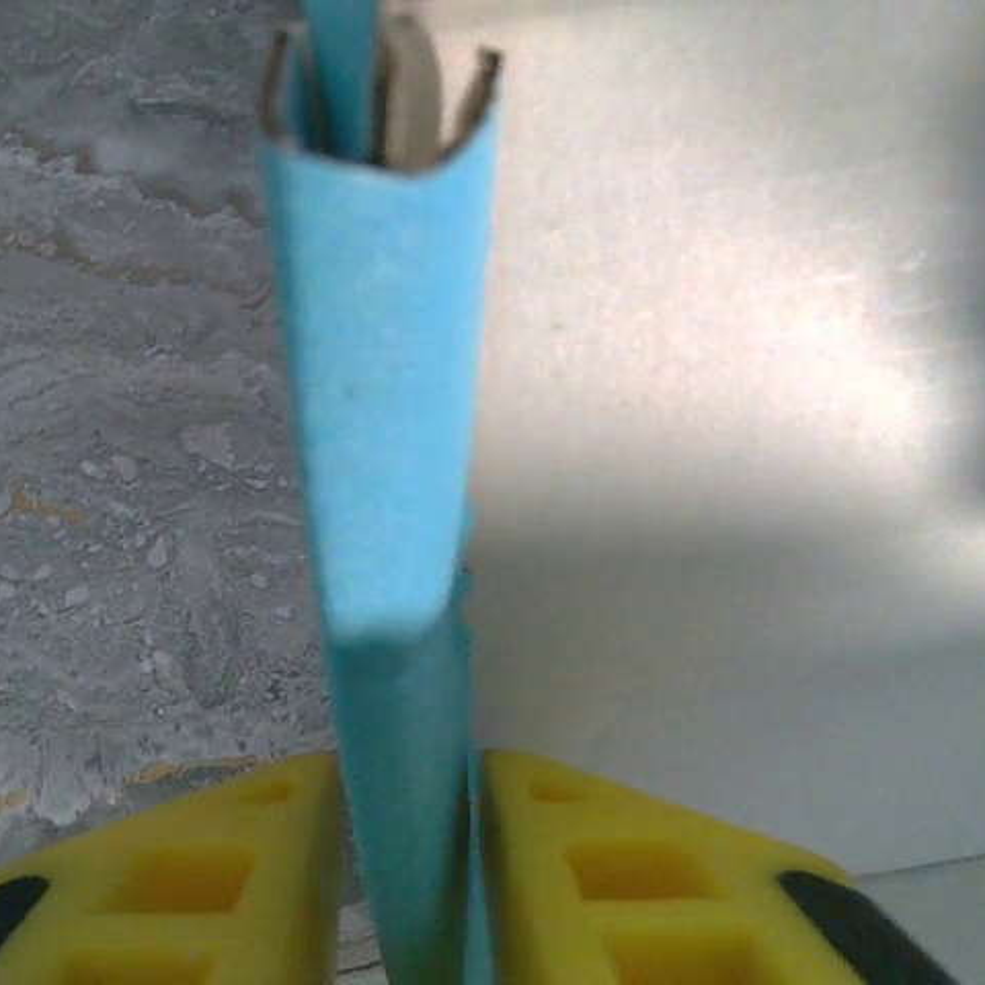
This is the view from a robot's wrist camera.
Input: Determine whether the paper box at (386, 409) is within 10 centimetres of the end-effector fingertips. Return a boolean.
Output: true
